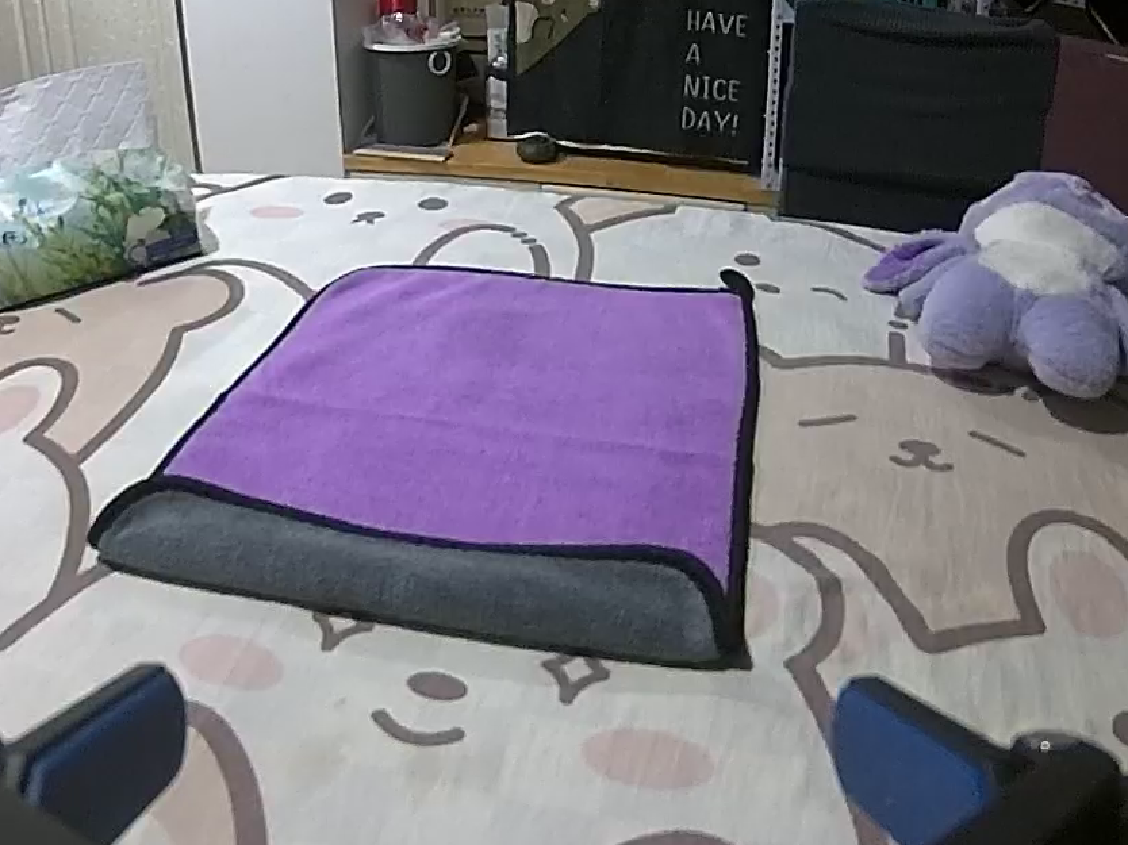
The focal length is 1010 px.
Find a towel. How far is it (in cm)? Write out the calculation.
Location: (474, 425)
Edges: (172, 448), (754, 472)
Size in the image = sqrt((754 - 172)^2 + (472 - 448)^2) = 582 px
Physical size ≈ 30.6 cm
Depth = focal length * physical size / size in the image = 1010 * 30.6 / 582 = 53.1 cm
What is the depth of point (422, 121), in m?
2.393
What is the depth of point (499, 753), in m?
0.367
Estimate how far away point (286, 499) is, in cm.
48.6
